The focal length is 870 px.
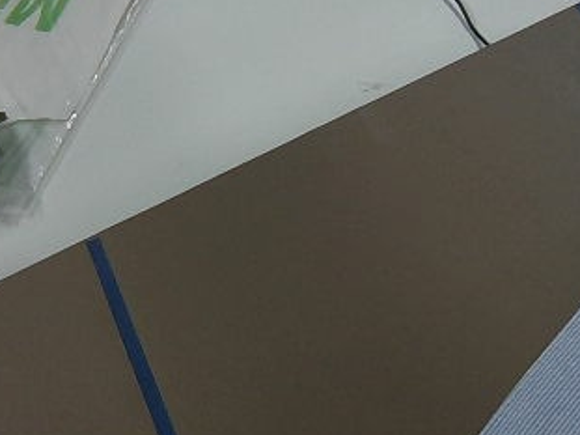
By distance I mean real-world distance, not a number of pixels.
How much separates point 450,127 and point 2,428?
35.4 centimetres

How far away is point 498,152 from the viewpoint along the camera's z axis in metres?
0.59

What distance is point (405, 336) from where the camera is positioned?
1.750ft

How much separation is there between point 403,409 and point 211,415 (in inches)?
4.60

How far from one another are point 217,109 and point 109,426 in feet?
1.11

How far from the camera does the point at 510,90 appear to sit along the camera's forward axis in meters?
0.61

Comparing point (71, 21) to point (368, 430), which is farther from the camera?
point (71, 21)

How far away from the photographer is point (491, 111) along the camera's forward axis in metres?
0.61

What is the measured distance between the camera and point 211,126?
2.561 ft

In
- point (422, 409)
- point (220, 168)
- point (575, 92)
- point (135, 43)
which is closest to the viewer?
point (422, 409)

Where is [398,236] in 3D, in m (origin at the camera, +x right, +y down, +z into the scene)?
(0.072, 0.012, 0.570)

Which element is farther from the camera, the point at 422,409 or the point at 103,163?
the point at 103,163

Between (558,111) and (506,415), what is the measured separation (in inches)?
8.86

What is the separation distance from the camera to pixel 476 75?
24.63 inches

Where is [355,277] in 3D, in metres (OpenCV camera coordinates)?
(0.042, 0.039, 0.561)

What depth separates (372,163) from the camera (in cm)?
60.3

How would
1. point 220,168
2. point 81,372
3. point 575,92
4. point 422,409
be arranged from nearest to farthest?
point 422,409
point 81,372
point 575,92
point 220,168

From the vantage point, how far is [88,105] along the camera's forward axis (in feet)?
2.67

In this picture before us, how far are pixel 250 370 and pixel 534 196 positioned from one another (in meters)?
0.22

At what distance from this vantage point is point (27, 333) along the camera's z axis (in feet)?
1.92

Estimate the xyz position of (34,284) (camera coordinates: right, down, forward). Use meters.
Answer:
(-0.172, 0.046, 0.603)

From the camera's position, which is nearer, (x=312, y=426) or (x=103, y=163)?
(x=312, y=426)

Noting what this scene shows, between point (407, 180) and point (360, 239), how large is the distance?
5.5 cm
